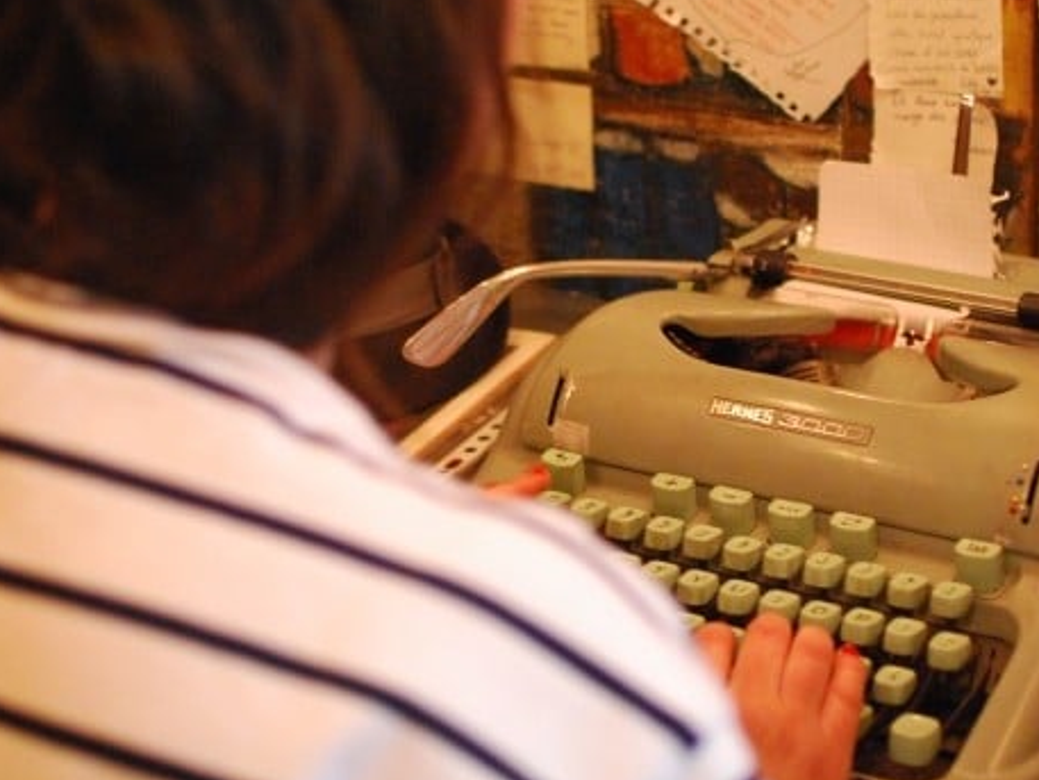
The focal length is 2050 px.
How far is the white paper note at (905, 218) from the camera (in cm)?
154.1
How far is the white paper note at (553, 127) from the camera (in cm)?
182.3
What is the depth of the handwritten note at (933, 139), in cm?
162.9
